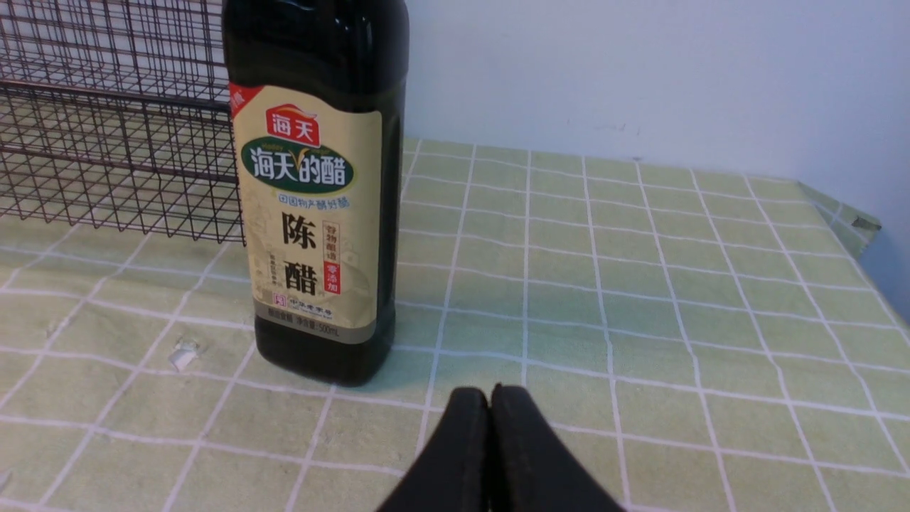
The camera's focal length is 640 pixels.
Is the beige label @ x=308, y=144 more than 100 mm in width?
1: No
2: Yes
1
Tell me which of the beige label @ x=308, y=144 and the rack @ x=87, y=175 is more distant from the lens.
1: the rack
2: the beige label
1
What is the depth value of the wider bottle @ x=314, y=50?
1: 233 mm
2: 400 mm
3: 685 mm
1
